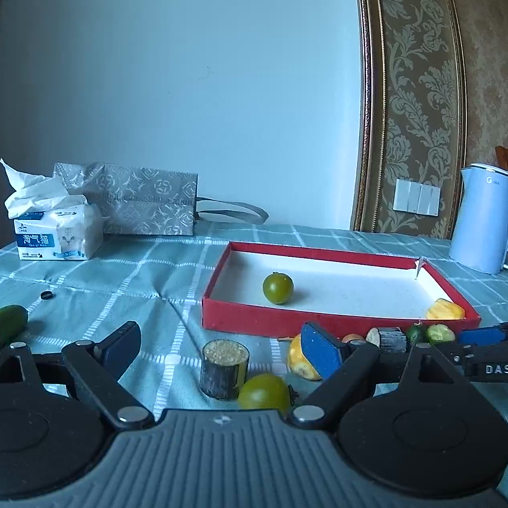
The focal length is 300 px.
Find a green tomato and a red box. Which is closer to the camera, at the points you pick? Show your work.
Green tomato: pixel (277, 286), depth ≈ 32.3 cm
Red box: pixel (348, 291), depth ≈ 37.1 cm
Comparison: 32.3 < 37.1
Closer: green tomato
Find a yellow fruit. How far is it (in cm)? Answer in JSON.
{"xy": [299, 365], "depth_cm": 22.3}
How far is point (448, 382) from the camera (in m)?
0.065
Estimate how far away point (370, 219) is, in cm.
74.5
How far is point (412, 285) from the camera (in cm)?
38.8
